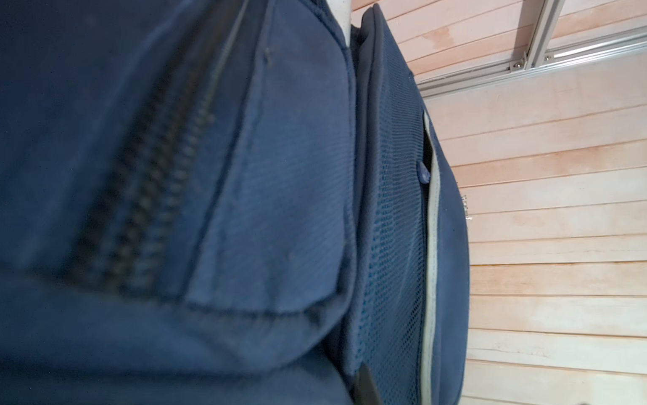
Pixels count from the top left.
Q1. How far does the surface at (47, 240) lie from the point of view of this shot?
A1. The depth is 0.046 m.

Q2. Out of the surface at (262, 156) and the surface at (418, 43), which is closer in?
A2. Going with the surface at (262, 156).

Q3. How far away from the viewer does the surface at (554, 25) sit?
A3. It's roughly 0.557 m from the lens.

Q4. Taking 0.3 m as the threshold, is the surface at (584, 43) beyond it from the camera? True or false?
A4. True.

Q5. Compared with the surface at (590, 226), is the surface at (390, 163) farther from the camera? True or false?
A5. False.

